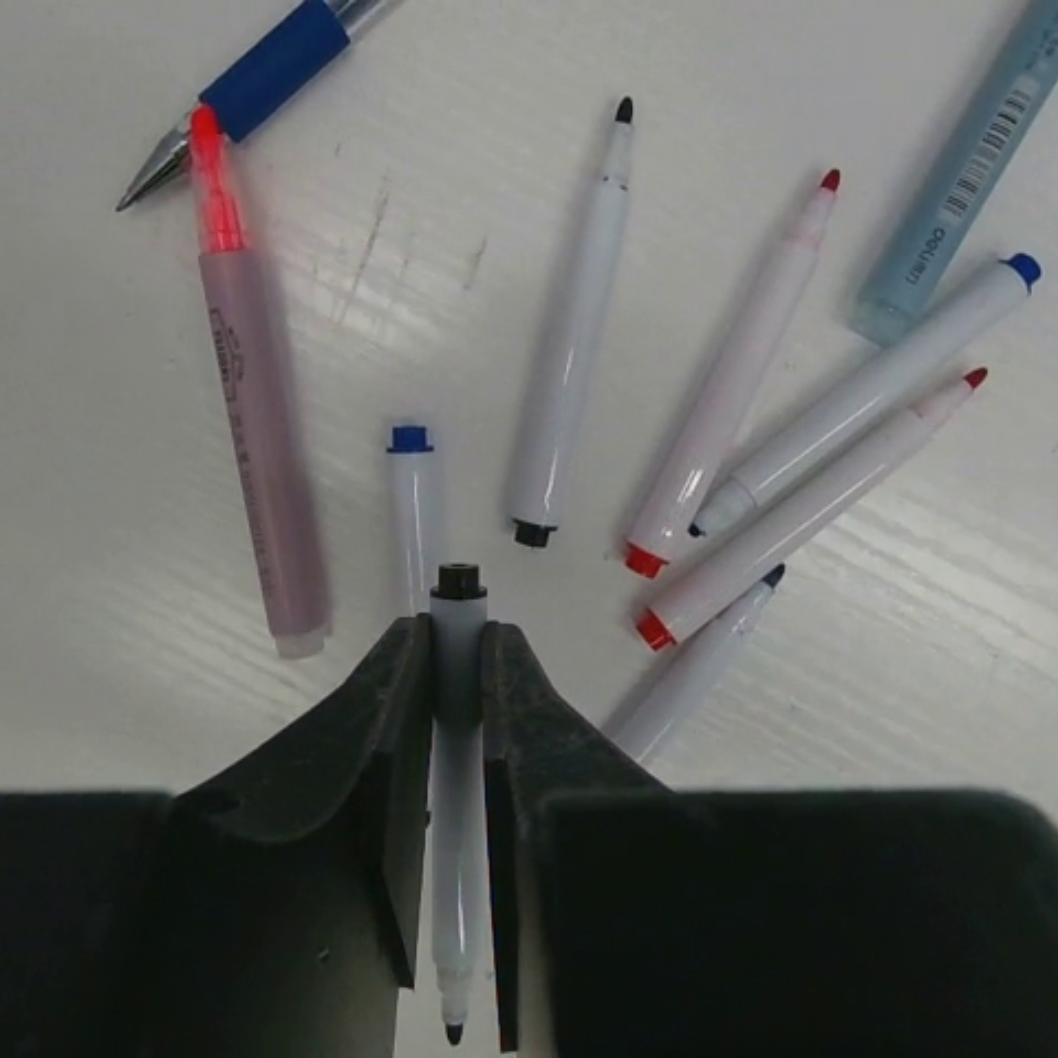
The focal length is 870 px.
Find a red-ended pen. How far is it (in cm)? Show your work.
Location: (250, 336)
Edges: (206, 107), (310, 653)
Apparent span = √((310 - 206)² + (653 - 107)²) = 556 px
Actual span ≈ 10.7 cm
Distance = focal length · actual span / apparent span = 870 · 10.7 / 556 = 16.7 cm
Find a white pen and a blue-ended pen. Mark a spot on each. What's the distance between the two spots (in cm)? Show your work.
White pen: pixel (895, 373), depth ≈ 17.2 cm
Blue-ended pen: pixel (876, 314), depth ≈ 17.1 cm
Gap across the image ≈ 1.3 cm
Depth gap = 17.2 - 17.1 = 0.1 cm
Total distance = √(gap across the image² + depth gap²) = √(1.3² + 0.1²) = 1.3 cm
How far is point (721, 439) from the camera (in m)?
0.174
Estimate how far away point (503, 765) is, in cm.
8.3
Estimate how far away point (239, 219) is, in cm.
16.1
